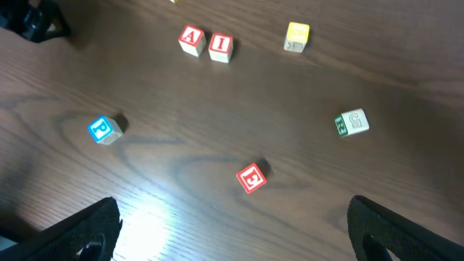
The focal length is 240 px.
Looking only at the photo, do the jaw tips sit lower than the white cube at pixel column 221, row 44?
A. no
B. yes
B. yes
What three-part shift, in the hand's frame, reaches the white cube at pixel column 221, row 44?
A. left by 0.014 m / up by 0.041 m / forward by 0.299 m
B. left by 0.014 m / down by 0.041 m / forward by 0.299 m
A. left by 0.014 m / up by 0.041 m / forward by 0.299 m
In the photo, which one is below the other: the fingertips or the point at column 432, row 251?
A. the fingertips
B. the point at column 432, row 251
B. the point at column 432, row 251
